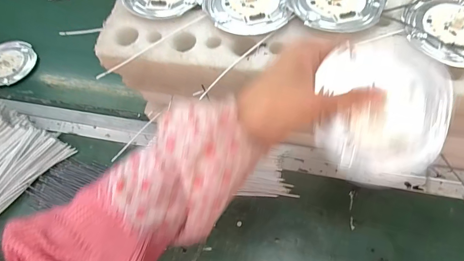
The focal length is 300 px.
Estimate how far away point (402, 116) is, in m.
0.23
